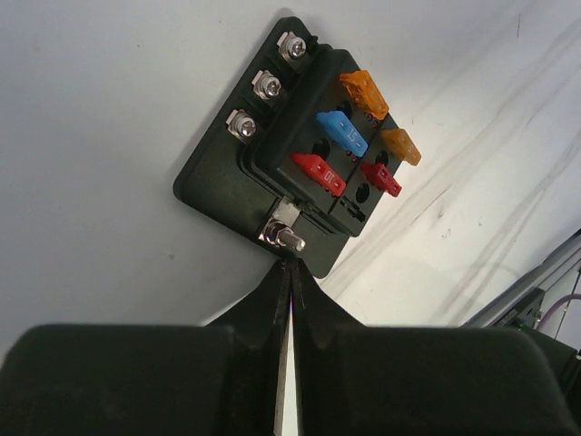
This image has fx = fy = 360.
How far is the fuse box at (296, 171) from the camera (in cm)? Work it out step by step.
Physical span: about 7.0 cm
Edges: (252, 241), (362, 70)
Apparent span = sqrt((362 - 252)^2 + (241 - 70)^2) = 203 px
Distance from the camera = focal length * physical span / apparent span = 360 * 7.0 / 203 = 12.4 cm
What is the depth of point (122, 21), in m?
0.090
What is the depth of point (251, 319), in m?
0.081
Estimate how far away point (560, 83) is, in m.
0.283
